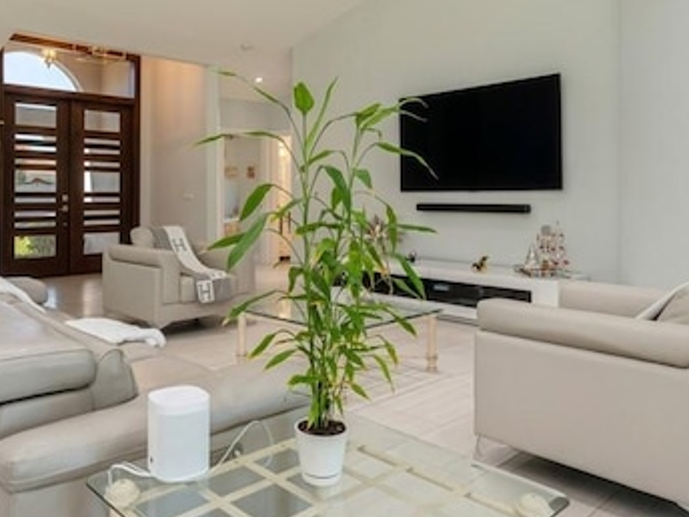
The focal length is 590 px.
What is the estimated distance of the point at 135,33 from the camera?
17.7 feet

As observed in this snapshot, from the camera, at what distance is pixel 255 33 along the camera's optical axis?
588cm

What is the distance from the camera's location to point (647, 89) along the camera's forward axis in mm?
3893

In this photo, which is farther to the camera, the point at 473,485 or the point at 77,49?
the point at 77,49

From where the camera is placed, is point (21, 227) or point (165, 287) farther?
point (21, 227)

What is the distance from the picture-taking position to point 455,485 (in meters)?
1.40

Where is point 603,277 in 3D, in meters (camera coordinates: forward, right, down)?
(4.46, 1.81, 0.11)

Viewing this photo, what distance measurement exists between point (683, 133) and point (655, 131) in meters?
0.22

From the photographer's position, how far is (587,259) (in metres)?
4.54

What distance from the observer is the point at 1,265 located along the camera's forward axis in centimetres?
711

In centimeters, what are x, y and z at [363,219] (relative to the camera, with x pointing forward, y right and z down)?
(121, 3, -8)

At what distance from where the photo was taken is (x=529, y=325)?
2.24 meters

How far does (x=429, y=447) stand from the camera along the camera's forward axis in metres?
1.58

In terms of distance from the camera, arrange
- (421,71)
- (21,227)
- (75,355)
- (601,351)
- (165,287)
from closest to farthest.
(75,355) < (601,351) < (165,287) < (421,71) < (21,227)

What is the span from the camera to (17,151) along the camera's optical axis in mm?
7008

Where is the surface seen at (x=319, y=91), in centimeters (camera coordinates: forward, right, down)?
(617, -28, -180)

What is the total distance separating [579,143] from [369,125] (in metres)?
3.73

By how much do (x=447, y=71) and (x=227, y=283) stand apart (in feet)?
8.75

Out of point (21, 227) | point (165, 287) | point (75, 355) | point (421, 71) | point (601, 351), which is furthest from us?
point (21, 227)

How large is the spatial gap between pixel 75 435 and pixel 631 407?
65.1 inches

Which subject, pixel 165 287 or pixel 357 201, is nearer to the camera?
pixel 165 287

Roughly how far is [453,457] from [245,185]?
8203 millimetres

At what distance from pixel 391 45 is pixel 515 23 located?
1226 mm
